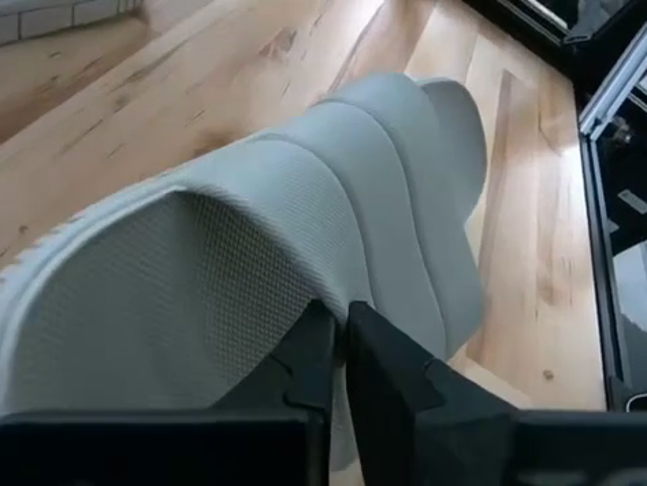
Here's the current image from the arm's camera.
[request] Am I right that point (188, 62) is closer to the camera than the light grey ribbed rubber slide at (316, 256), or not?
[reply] no
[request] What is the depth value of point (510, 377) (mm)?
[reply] 228 millimeters.
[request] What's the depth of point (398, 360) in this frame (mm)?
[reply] Point (398, 360) sits about 73 millimeters away.
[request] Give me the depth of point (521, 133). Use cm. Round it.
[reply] Maybe 38 centimeters.
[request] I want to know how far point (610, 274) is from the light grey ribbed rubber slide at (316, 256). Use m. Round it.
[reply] About 0.31 meters.
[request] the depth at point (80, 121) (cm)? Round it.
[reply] Estimated at 19 centimeters.
